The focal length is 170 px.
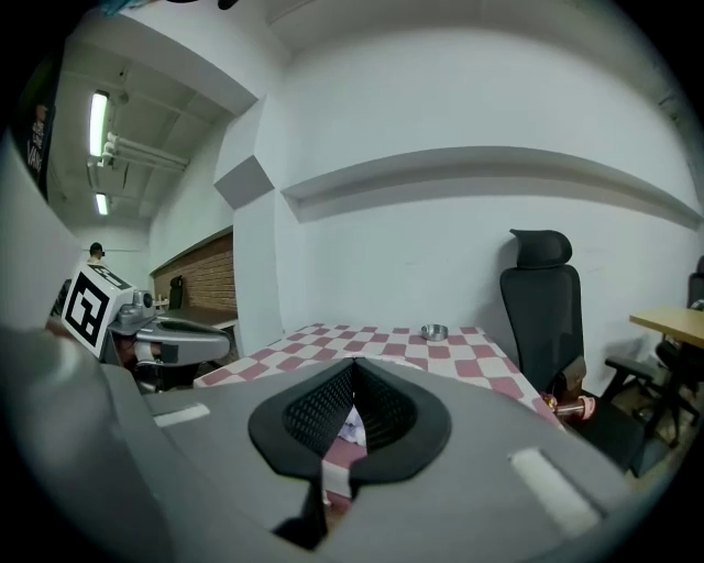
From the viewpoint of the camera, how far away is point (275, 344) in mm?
591

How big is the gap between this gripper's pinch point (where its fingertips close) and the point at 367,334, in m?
0.584

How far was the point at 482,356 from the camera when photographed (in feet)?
1.213

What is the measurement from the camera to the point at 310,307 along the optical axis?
3.036 feet

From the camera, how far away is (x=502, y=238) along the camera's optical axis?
0.567m

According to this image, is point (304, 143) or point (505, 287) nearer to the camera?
point (505, 287)

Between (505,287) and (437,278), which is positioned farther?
(437,278)

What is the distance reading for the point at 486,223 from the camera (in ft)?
1.931

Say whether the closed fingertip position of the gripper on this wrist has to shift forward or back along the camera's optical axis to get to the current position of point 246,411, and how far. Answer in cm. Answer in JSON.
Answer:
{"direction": "back", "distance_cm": 6.2}

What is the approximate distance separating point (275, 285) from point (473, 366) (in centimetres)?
84.0

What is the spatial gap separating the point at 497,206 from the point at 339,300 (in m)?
0.889

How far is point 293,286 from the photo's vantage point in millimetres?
857

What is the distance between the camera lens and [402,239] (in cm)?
73.0

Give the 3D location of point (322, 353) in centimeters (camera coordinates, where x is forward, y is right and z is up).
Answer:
(51.5, -10.1, -25.2)

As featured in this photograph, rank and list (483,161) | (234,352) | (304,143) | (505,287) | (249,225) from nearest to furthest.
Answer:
(505,287)
(483,161)
(304,143)
(249,225)
(234,352)

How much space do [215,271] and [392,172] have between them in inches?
69.35

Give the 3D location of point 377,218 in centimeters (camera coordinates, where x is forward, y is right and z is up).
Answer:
(76.4, 11.8, 28.6)

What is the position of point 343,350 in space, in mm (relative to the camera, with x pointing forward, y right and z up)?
(535, -33, -248)

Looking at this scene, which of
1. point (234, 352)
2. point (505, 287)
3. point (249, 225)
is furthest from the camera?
point (234, 352)

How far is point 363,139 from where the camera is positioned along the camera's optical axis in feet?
1.989

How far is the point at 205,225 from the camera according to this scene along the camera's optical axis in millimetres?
1203

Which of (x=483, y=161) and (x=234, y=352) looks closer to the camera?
(x=483, y=161)

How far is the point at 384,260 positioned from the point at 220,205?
1.393 m

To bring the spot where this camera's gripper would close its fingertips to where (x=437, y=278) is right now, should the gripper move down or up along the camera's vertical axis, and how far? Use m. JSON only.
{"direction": "up", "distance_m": 0.048}

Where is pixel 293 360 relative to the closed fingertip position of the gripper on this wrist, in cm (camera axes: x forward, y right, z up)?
(36.8, -18.3, -20.8)

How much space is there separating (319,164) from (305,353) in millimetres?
816

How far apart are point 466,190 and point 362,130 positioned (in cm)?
54.6
